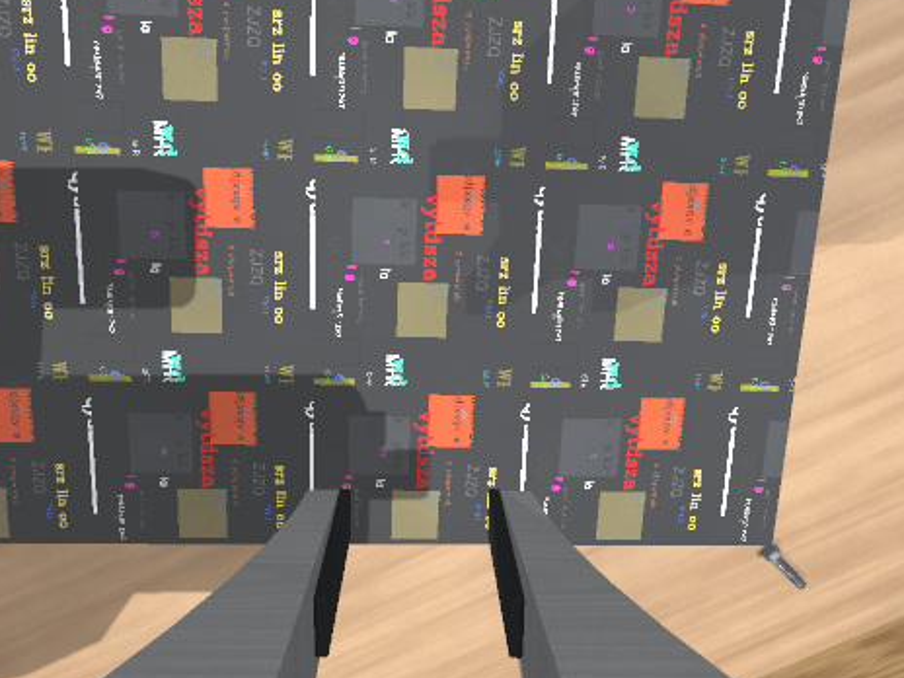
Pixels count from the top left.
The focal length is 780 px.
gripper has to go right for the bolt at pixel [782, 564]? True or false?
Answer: True
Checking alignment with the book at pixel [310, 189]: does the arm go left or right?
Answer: left
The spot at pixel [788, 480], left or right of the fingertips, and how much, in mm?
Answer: 109 to the right
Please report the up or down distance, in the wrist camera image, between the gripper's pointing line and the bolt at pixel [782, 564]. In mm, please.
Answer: 60 down
